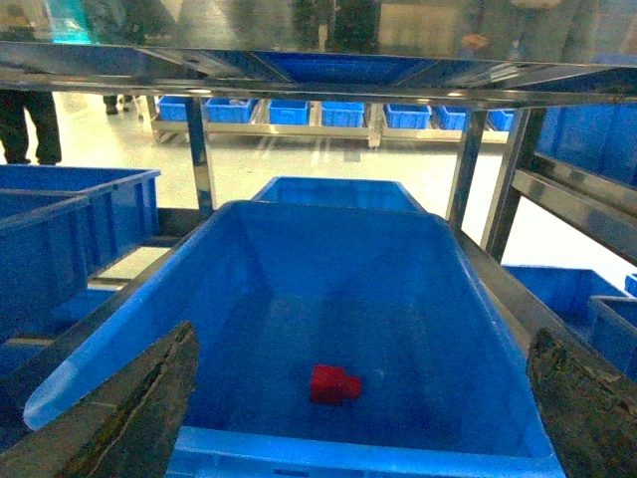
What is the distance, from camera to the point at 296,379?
1.640 feet

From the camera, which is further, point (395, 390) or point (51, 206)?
point (51, 206)

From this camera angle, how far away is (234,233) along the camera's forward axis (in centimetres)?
60.8

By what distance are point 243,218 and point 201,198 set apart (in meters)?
0.482

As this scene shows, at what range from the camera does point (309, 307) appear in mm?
648

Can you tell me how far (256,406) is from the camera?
18.06 inches

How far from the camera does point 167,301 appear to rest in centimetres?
39.1

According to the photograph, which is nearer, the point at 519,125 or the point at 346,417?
the point at 346,417

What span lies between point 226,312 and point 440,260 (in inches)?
12.53

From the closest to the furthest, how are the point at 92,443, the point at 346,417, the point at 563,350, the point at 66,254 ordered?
the point at 92,443
the point at 563,350
the point at 346,417
the point at 66,254

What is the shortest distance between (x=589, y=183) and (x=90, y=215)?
3.080 feet

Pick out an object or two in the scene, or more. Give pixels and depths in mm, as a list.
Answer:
- red block [333, 383]: 459 mm
- blue box [339, 299]: 664 mm

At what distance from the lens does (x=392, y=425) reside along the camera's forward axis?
17.41 inches

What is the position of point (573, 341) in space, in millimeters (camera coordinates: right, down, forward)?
(348, 128, 552)

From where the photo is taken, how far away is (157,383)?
0.078 m

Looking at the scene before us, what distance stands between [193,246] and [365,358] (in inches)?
10.59

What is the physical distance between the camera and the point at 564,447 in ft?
0.279

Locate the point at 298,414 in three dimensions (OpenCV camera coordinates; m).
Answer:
(-0.029, 0.188, 0.452)
